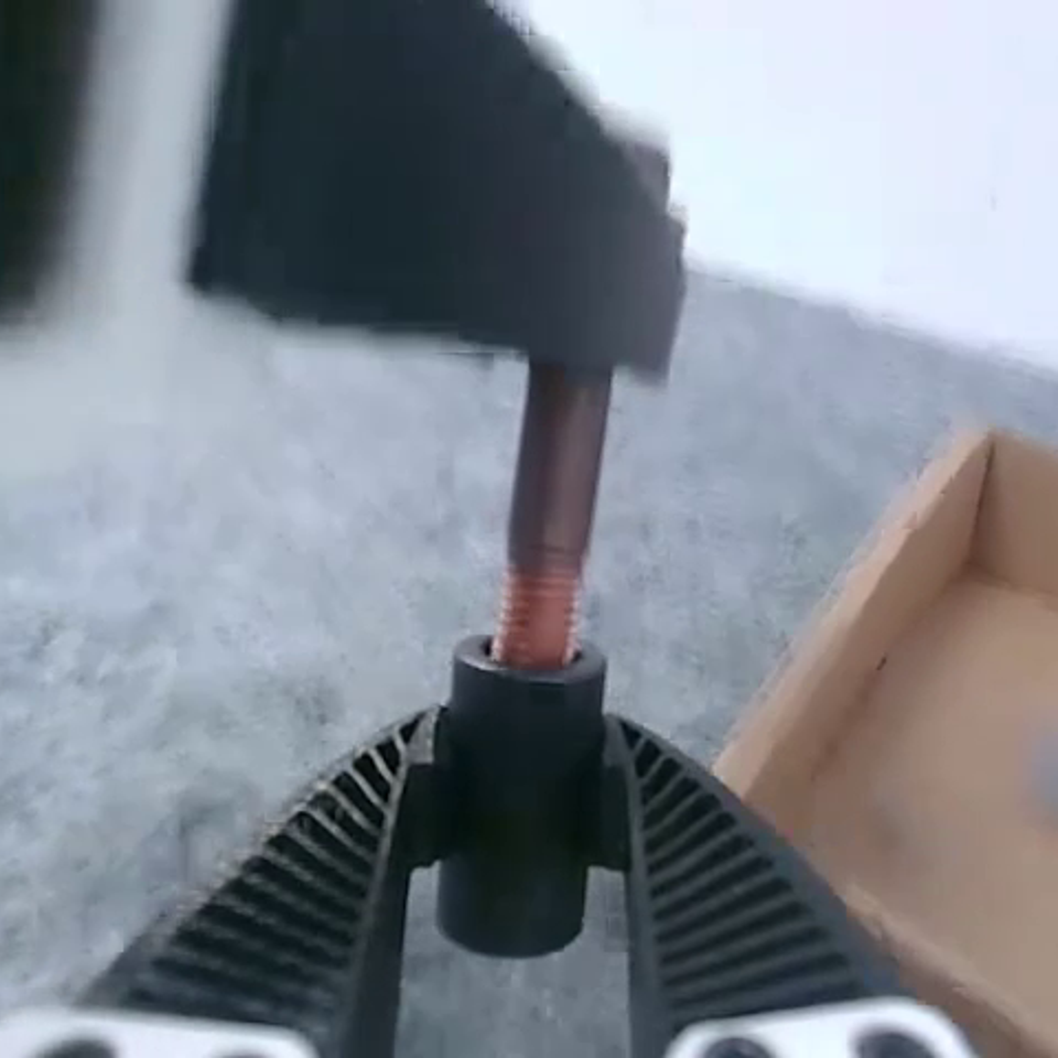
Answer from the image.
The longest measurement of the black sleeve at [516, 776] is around 3.4 centimeters.
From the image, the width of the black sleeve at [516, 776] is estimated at 1.9 centimeters.
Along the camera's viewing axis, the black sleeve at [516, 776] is 11.2 centimeters out.
